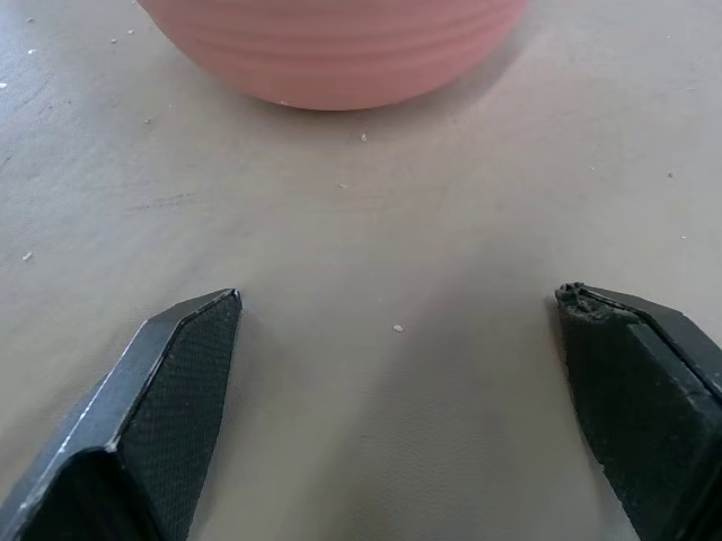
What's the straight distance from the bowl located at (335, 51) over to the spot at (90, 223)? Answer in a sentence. The actual distance between the bowl located at (335, 51) and the spot at (90, 223) is close to 7.7 centimeters.
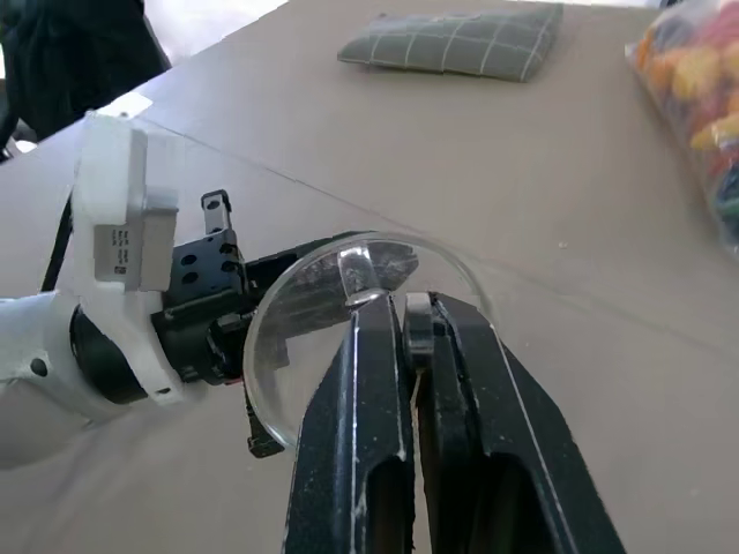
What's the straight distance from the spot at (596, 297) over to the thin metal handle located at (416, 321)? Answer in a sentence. The actual distance between the spot at (596, 297) and the thin metal handle located at (416, 321) is close to 21.9 centimeters.
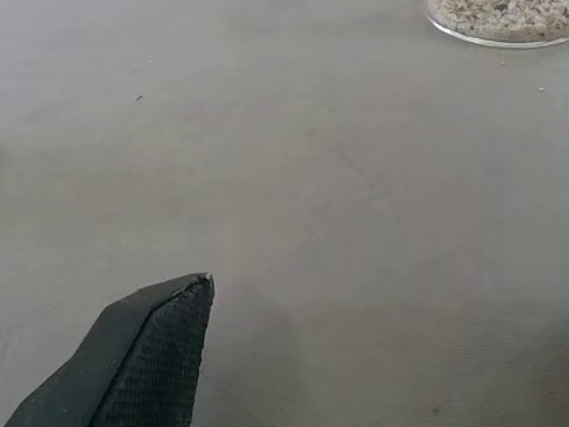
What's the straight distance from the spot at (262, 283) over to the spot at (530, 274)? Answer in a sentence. The actual distance between the spot at (262, 283) and the spot at (530, 274) is close to 5.7 centimeters.
